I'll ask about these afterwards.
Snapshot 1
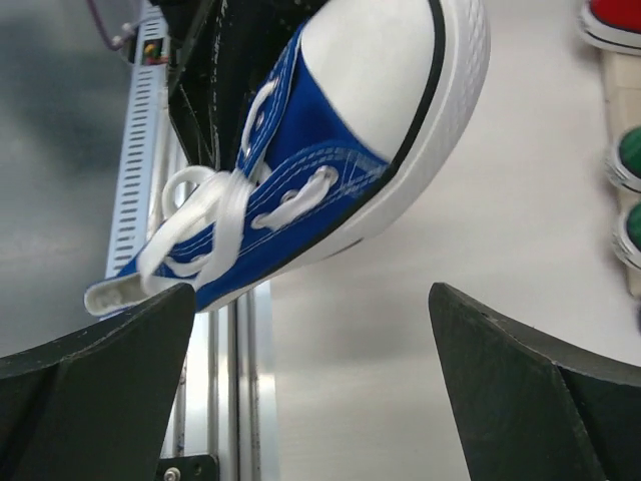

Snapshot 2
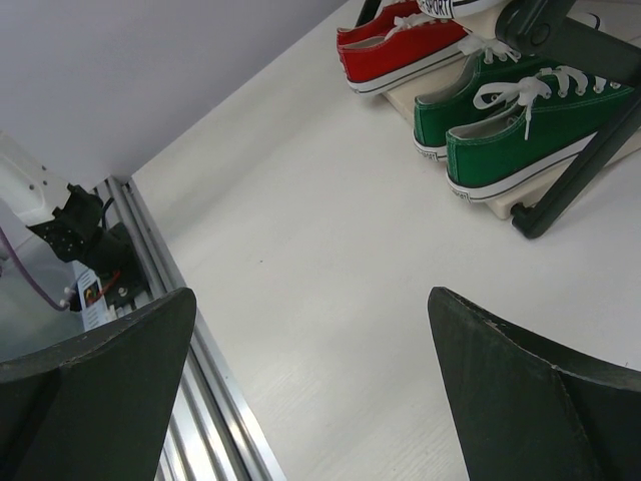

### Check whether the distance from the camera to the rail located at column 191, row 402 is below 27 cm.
no

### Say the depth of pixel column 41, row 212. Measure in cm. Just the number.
50.8

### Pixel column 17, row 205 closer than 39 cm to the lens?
no

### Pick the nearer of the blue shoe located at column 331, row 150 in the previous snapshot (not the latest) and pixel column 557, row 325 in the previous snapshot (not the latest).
blue shoe located at column 331, row 150 in the previous snapshot (not the latest)

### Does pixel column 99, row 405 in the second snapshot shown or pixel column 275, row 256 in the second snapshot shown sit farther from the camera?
pixel column 275, row 256 in the second snapshot shown

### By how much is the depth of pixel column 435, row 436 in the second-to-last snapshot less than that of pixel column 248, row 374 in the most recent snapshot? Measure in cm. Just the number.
11.6

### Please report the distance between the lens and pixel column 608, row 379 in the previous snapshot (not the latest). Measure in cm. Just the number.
6.8

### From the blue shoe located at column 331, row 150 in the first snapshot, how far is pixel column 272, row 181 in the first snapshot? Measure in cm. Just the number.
2.7

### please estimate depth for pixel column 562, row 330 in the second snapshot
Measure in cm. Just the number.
33.3

